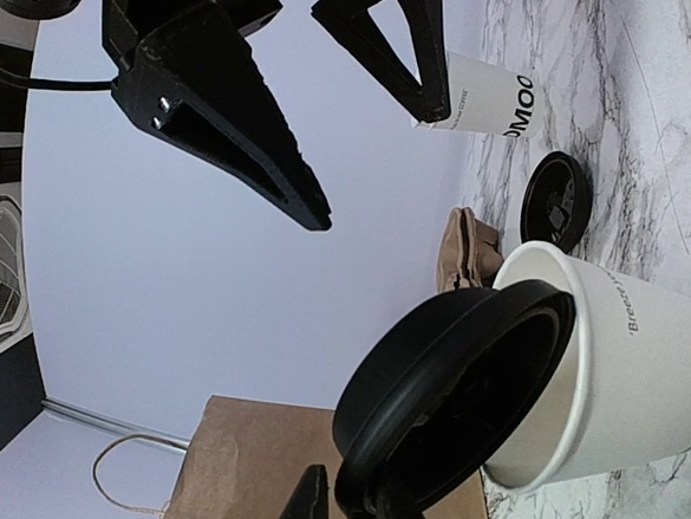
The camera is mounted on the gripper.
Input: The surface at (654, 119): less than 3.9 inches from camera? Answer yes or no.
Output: No
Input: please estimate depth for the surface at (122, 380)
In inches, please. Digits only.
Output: 32.6
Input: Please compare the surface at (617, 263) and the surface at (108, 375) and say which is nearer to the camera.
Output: surface at (617, 263)
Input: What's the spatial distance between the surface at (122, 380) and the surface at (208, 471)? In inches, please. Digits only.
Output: 25.4
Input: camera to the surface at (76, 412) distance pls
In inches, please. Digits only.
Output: 33.9
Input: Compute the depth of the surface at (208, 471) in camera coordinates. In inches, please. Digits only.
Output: 13.2
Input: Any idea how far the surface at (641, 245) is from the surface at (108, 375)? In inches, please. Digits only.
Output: 40.7
